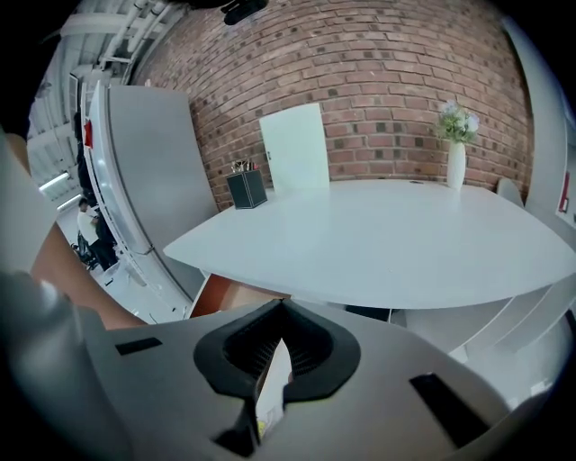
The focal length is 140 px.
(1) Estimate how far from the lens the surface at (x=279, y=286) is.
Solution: ~14.5 cm.
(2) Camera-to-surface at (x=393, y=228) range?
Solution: ~18.9 cm.
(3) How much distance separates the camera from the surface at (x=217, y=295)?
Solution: ~38.8 cm.
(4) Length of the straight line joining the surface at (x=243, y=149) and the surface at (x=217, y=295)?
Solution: ~72.4 cm.
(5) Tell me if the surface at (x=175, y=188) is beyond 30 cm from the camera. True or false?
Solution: True.
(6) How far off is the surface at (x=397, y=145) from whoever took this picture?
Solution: ~42.9 cm.
